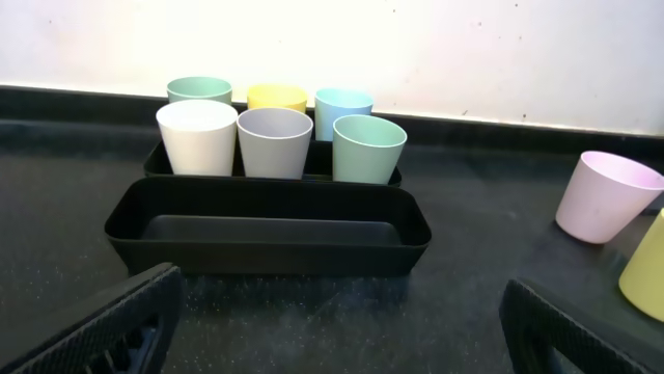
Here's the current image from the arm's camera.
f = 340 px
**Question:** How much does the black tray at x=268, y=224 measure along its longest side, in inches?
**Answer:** 10.6 inches.

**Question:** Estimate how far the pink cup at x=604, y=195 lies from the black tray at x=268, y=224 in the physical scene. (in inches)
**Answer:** 14.0 inches.

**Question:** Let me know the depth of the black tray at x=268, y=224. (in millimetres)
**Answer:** 340 millimetres.

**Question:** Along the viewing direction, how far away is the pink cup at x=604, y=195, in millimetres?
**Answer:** 352 millimetres.

